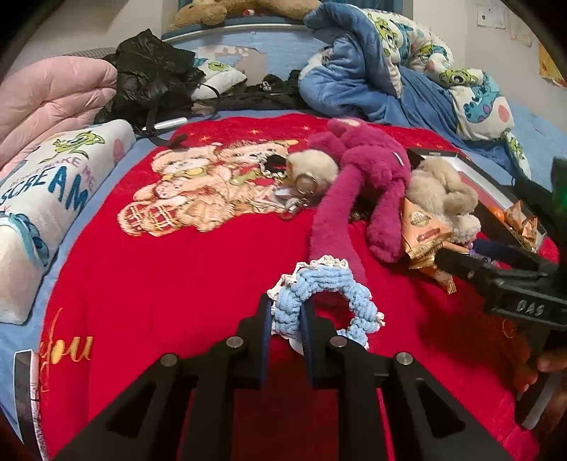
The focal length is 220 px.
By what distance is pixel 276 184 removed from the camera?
27.8 cm

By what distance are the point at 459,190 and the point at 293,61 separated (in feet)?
3.820

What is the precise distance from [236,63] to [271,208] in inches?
45.79

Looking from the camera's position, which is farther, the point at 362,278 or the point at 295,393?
the point at 362,278

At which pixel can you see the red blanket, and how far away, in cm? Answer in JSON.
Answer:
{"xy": [177, 284], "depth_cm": 15.9}

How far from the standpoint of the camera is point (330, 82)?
615 millimetres

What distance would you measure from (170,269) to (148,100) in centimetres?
70.7

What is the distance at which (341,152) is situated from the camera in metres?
0.216

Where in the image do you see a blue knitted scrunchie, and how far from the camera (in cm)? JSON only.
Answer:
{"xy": [324, 301], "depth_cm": 14.2}

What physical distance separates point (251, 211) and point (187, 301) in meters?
0.120

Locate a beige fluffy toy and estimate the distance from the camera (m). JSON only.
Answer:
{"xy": [439, 192], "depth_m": 0.182}

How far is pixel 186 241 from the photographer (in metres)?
0.194

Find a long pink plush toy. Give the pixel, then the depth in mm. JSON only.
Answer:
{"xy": [358, 177], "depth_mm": 194}

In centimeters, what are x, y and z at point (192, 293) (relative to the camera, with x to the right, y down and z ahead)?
(-7.1, 3.8, 15.5)

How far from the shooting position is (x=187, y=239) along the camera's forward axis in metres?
0.196

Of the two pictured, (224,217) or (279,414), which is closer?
(279,414)

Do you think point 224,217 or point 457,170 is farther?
point 457,170

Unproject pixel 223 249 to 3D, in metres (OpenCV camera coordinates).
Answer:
(-0.054, 0.005, 0.189)

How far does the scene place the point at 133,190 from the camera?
0.867ft

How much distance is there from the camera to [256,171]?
0.999 feet

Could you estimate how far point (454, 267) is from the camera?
0.121 m
